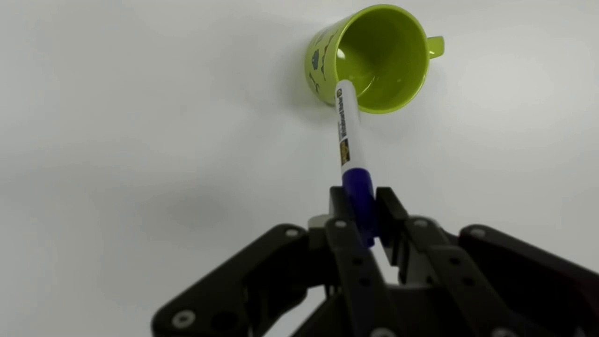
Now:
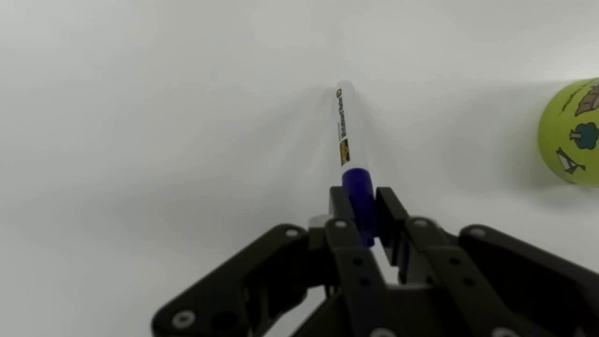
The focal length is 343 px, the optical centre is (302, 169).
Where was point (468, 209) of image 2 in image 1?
[246, 119]
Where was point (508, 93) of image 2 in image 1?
[276, 26]
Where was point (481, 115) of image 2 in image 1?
[255, 41]
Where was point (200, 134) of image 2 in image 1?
out of view
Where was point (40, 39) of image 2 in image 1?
out of view
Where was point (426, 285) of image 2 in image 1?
on the gripper
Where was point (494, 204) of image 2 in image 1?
[267, 116]
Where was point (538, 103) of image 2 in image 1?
[300, 37]
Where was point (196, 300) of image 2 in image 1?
on the gripper
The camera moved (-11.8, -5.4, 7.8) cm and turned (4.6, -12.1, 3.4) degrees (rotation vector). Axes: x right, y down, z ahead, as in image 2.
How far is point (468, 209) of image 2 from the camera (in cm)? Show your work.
In image 1: (246, 119)
Lens distortion: small
Without the rotation = (246, 119) rotated by (-4.6, 12.1, -3.4) degrees = (317, 149)
Parallax in x = 317 - 468 = -151 px
Pixels from centre = 317 - 302 = 15 px
Depth = (focal length × move right - pixels from centre × move ahead) / parallax = (343 × (-11.8) - 15 × 7.8) / (-151) = (-4047.4 - 117) / (-151) = -4164.4 / (-151) = 27.6 cm
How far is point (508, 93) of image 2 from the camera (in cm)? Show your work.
In image 1: (276, 26)
Lens distortion: small
Without the rotation = (276, 26) rotated by (-4.6, 12.1, -3.4) degrees = (341, 57)
Parallax in x = 341 - 508 = -167 px
Pixels from centre = 341 - 302 = 39 px
Depth = (focal length × move right - pixels from centre × move ahead) / parallax = (343 × (-11.8) - 39 × 7.8) / (-167) = (-4047.4 - 304.2) / (-167) = -4351.6 / (-167) = 26.1 cm
